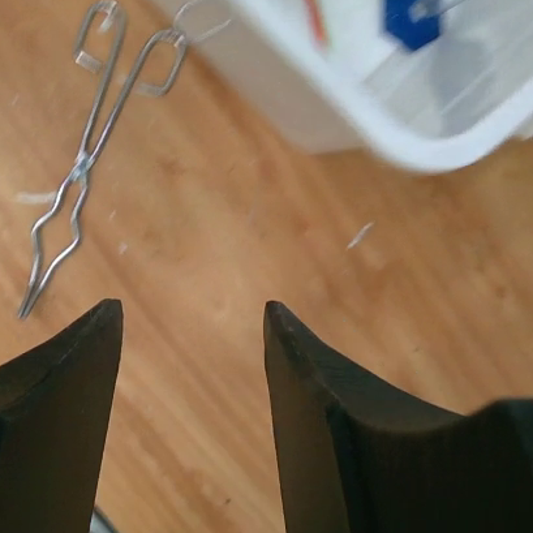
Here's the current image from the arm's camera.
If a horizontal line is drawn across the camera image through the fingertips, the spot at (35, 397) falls below it.
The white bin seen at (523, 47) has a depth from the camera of 257 millimetres.
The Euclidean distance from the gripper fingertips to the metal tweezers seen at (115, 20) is 299 millimetres.
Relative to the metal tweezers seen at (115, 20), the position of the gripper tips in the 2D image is lower.
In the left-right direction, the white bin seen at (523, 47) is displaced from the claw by 165 millimetres right.
